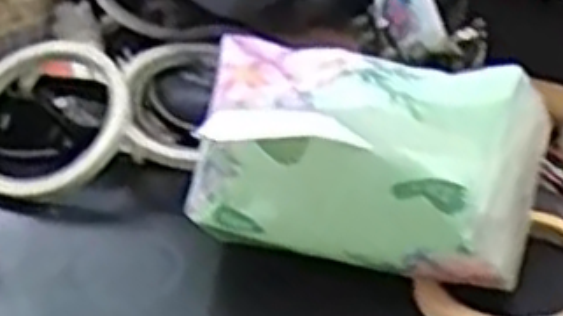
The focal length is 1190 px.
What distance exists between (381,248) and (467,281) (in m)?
0.041

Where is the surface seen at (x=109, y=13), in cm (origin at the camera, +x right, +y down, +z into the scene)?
(-10.1, -8.5, 70.7)

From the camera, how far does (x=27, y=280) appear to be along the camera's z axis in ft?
1.865

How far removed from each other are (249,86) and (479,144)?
0.107 metres

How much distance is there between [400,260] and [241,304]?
0.086 meters

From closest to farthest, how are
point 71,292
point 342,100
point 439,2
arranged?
point 342,100
point 71,292
point 439,2

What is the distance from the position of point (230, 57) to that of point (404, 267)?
12.4 cm

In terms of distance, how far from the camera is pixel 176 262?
1.909ft

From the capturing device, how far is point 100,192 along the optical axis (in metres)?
0.625

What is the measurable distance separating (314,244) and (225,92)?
0.079m

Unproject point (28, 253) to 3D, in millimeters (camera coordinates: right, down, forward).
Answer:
(-122, 46, 586)

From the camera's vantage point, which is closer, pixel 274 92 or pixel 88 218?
pixel 274 92

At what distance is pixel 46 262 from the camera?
1.887 ft

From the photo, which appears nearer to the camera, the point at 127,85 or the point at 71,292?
the point at 71,292

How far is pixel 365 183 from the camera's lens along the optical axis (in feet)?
1.634

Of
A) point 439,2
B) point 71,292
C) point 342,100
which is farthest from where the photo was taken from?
point 439,2

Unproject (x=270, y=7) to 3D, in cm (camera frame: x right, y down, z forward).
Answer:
(-0.6, -8.1, 64.3)

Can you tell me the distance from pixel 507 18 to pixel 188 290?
231mm

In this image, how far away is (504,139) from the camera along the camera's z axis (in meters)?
0.507

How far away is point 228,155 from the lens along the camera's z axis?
52.3cm

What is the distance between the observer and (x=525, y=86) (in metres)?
0.519

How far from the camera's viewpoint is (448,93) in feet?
1.666

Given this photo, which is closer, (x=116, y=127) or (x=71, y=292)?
(x=71, y=292)
